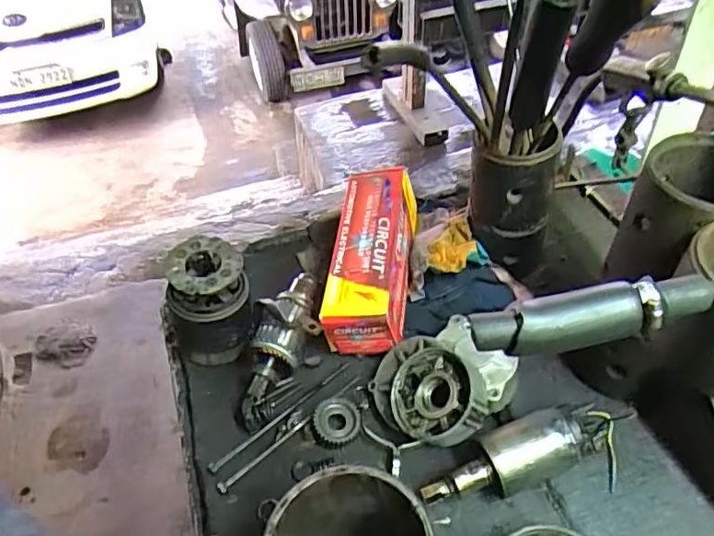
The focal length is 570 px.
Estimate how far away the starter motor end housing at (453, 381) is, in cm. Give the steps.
Edge pixels: (470, 325), (380, 416)
True span ≈ 11.7 cm
Apparent span = sqrt((470 - 380)^2 + (416 - 325)^2) = 128 px
Distance = focal length * true span / apparent span = 570 * 11.7 / 128 = 52.1 cm
